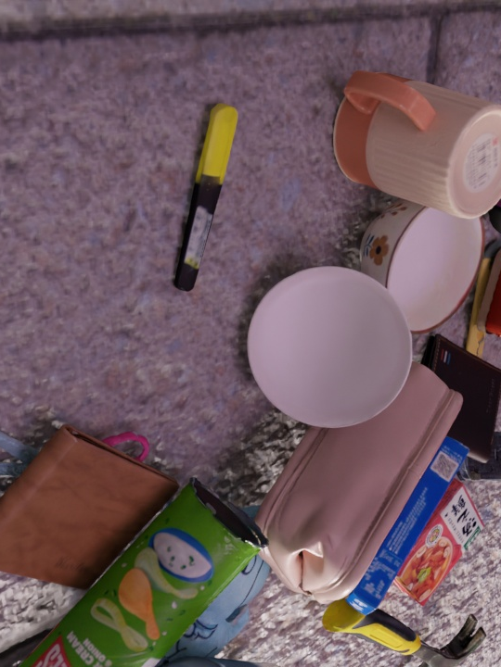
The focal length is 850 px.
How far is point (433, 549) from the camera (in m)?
0.88
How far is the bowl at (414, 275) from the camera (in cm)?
67.2
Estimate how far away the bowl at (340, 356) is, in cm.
63.2
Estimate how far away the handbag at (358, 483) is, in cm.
72.0
